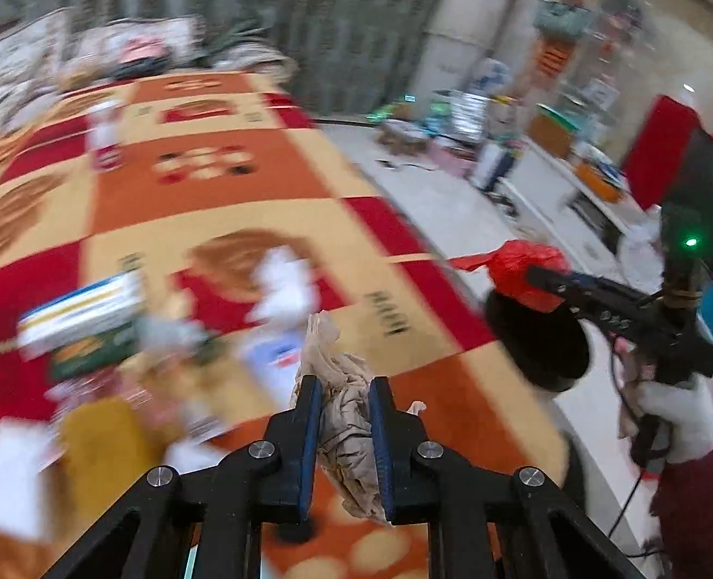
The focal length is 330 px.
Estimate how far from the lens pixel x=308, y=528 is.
19.2 cm
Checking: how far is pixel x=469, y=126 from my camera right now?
195.4 cm
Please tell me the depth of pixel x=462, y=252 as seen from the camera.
142.8 cm
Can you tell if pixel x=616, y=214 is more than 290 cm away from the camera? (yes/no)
no
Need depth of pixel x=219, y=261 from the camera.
33.6 cm
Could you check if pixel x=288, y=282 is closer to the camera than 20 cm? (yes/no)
no
